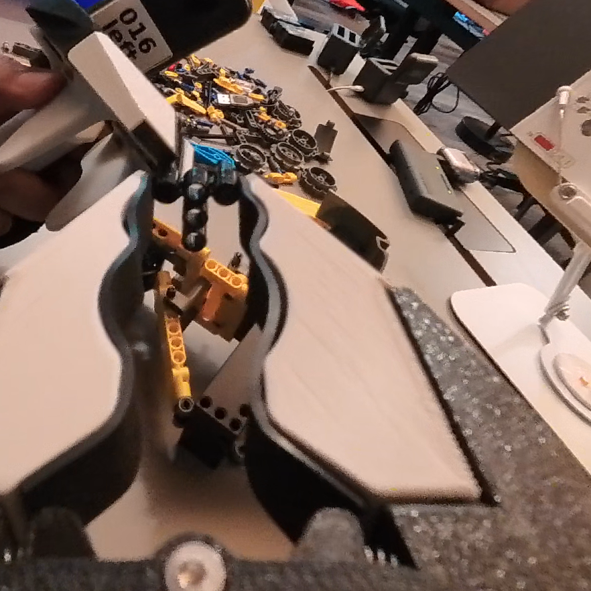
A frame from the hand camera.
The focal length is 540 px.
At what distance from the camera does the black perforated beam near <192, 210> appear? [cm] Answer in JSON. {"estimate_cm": 14.5}
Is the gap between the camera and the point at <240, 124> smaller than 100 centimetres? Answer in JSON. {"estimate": true}
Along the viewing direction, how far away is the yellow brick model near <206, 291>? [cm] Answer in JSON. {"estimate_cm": 29.6}
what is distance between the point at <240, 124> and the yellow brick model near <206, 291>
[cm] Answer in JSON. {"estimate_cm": 30.8}
